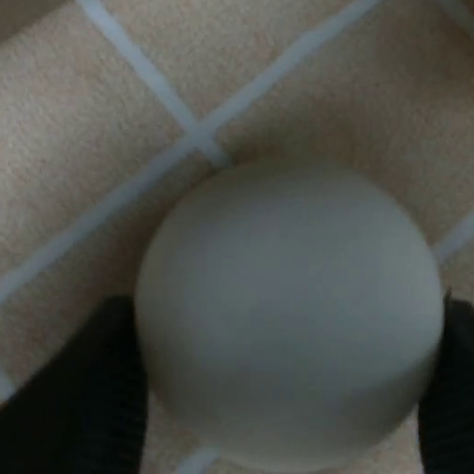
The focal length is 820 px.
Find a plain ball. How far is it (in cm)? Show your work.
Location: (290, 288)
Opposite edges: (136, 315), (442, 315)
Size in pixels = 442 - 136 = 306 px
True size ≈ 3.9 cm
Depth = focal length · true size / size in pixels = 820 · 3.9 / 306 = 10.5 cm
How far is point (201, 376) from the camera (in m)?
0.099
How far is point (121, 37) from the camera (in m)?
0.143
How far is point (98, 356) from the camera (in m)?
0.098
